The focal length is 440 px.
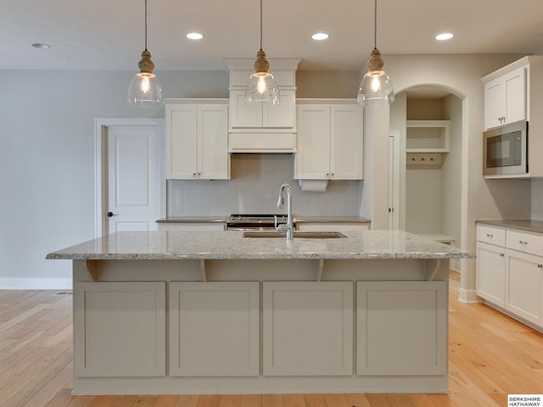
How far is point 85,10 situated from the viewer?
3.52 m

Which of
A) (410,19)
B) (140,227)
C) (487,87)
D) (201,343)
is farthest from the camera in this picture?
(140,227)

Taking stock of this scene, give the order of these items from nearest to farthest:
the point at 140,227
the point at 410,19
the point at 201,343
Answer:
the point at 201,343 → the point at 410,19 → the point at 140,227

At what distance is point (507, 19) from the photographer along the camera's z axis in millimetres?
3753

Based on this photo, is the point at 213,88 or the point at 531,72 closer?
the point at 531,72

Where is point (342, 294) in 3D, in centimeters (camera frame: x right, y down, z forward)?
(42, 54, 261)

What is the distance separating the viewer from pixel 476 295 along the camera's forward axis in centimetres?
475

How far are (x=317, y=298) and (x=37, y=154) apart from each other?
426 cm

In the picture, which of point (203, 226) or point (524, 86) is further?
point (203, 226)

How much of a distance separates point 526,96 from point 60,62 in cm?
476

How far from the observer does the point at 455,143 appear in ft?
21.2

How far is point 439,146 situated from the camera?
6.82 m

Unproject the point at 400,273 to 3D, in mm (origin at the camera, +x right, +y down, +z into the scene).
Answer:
(767, 416, 2644)

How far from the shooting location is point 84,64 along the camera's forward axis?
4.98m

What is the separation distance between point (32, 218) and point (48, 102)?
1.41 meters

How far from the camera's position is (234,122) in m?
4.82

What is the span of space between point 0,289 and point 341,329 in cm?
455

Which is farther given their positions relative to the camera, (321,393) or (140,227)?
(140,227)

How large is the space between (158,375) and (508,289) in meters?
3.20

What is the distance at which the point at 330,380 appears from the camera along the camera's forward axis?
2637 millimetres

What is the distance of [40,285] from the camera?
209 inches

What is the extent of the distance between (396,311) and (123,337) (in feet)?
5.27

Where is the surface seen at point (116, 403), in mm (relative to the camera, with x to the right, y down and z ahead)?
(-877, 1134, 2498)
